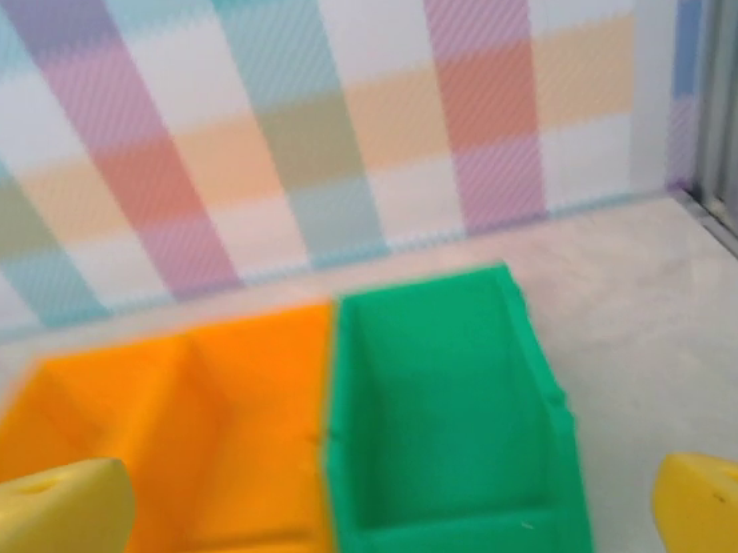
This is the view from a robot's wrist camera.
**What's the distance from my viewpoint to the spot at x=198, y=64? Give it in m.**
0.485

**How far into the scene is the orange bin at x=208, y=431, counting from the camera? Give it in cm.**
37.2

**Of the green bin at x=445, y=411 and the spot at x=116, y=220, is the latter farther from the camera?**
yes

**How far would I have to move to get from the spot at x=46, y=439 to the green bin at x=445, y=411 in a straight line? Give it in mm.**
290

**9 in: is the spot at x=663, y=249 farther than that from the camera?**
yes

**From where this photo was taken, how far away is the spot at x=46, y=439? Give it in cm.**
38.3

